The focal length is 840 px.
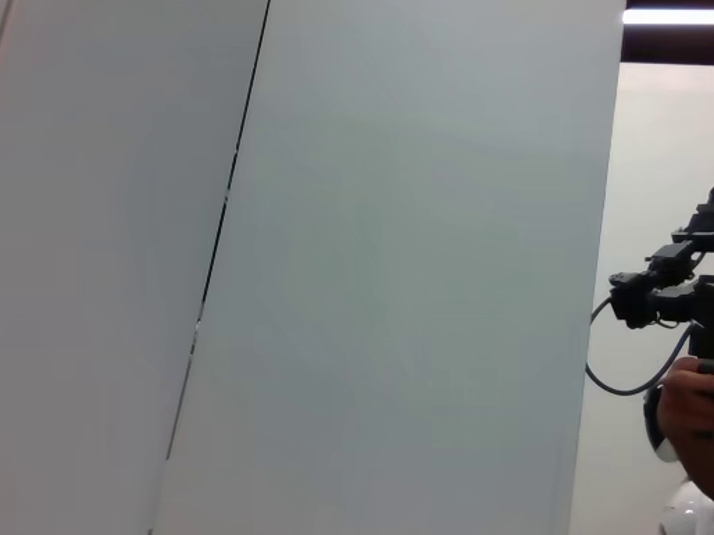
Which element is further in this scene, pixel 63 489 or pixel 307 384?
pixel 307 384

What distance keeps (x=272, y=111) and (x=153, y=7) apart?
24.4 centimetres

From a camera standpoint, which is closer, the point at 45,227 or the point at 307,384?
the point at 45,227

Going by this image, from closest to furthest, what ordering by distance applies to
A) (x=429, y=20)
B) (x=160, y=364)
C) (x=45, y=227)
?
(x=45, y=227) → (x=160, y=364) → (x=429, y=20)

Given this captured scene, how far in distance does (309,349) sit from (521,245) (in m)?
0.244

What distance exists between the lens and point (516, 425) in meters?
0.831

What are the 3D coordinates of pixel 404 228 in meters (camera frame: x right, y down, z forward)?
(0.050, -0.041, 0.893)

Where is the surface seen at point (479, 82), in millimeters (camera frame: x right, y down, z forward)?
(133, -200, 923)

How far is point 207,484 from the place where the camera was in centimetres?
84.9

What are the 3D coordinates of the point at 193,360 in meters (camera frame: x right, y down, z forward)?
(-0.171, 0.098, 0.883)

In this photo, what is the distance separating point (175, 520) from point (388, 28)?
0.572m

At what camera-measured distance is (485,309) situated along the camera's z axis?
0.863m

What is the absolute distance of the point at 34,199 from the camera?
23.05 inches

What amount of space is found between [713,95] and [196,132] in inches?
138.63

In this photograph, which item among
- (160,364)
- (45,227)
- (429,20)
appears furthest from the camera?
(429,20)

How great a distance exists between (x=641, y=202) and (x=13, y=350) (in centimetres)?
344.0

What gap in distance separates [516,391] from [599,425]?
2.020 m

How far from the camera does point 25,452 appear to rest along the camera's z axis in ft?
2.017

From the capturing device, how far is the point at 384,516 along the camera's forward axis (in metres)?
0.822

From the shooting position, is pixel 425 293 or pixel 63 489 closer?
pixel 63 489

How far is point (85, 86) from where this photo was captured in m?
0.629

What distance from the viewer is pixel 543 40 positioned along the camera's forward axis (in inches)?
36.53

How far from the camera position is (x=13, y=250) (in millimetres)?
570
